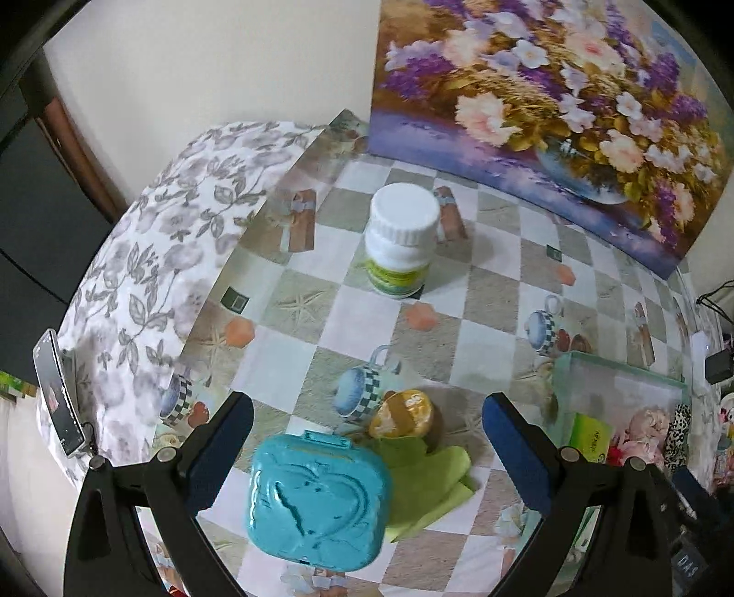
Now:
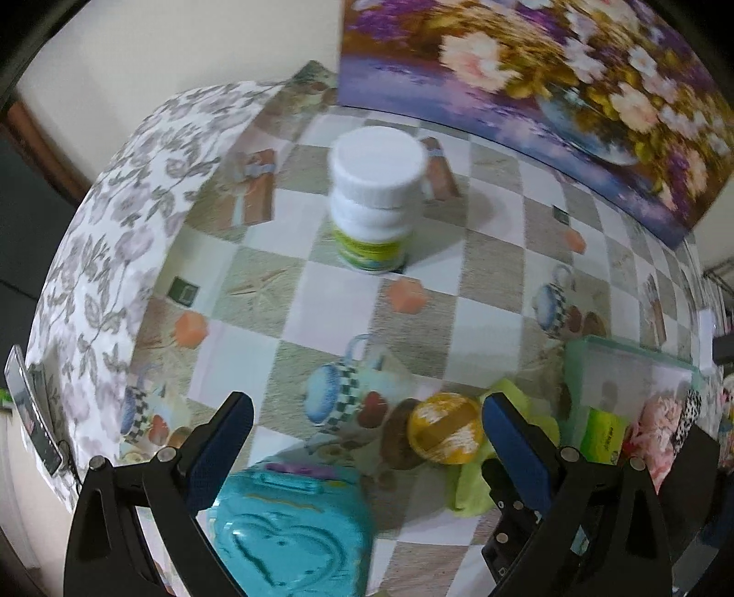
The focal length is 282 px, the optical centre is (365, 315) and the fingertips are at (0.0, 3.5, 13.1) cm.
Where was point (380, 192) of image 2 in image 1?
[405, 233]
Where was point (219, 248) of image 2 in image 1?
[268, 268]
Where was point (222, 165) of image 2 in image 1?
[270, 199]
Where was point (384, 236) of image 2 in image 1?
[406, 267]
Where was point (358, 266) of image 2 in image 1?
[384, 290]
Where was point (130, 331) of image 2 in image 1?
[177, 330]
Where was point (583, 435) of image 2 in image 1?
[569, 438]
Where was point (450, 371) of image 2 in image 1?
[454, 377]
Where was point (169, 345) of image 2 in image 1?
[218, 343]
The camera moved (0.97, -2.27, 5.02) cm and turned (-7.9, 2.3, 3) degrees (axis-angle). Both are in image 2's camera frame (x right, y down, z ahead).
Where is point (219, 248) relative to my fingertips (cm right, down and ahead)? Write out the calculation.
Same point in image 1: (268, 268)
Lens distortion: too large to triangulate
Estimated depth ~ 21.2 cm
Right of the camera ~ -12.4 cm
Down from the camera ~ -5.7 cm
From the fingertips = (right, down, depth) - fingertips = (-12.4, -5.7, 21.2) - (0.0, 3.5, 13.1) = (-12.4, -9.2, 8.1) cm
If I closed now, would that point be between the fingertips? no
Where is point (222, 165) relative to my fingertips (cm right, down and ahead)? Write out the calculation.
Same point in image 1: (270, 199)
Lens distortion: too large to triangulate
Estimated depth ~ 21.6 cm
Right of the camera ~ -13.7 cm
Down from the camera ~ -14.3 cm
From the fingertips = (right, down, depth) - fingertips = (-13.7, -14.3, 21.6) - (0.0, 3.5, 13.1) = (-13.7, -17.8, 8.5) cm
If I closed now, would that point be between the fingertips? no
